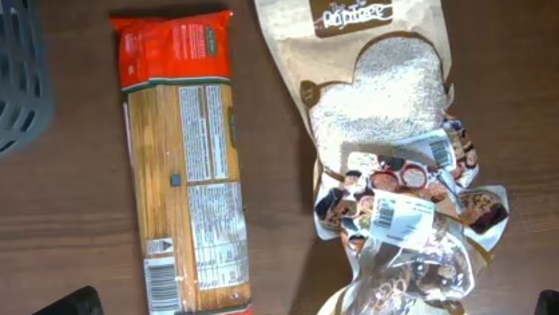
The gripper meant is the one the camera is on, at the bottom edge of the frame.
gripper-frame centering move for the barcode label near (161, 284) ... Left by 122 millimeters / down by 158 millimeters.
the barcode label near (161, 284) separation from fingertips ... 273 millimeters.
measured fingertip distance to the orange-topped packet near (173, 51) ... 294 millimeters.
